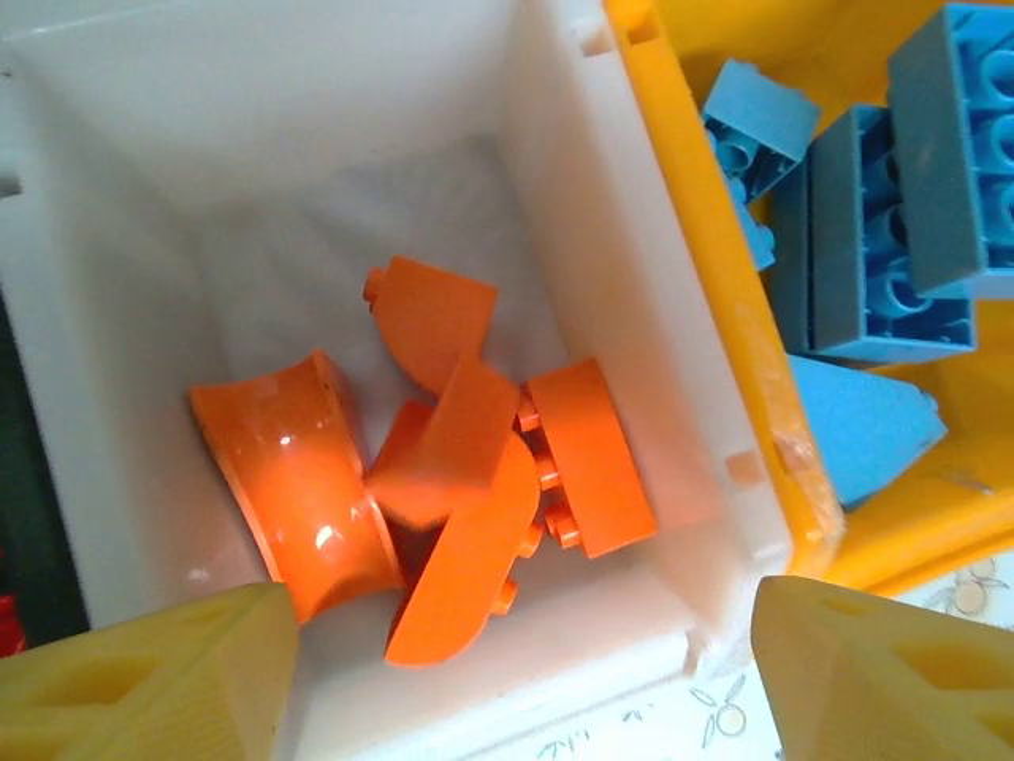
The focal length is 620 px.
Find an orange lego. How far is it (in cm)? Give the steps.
Pixel: (276, 432)
Endpoints: (261, 378), (336, 602)
Apparent size = √((336 - 261)² + (602 - 378)²) = 236 px
Actual size ≈ 5.7 cm
Depth = focal length · actual size / apparent size = 620 · 5.7 / 236 = 15.0 cm
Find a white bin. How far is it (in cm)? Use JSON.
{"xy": [216, 159], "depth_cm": 16.4}
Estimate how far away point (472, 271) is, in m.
0.194
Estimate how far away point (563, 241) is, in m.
0.167
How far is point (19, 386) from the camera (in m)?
0.105
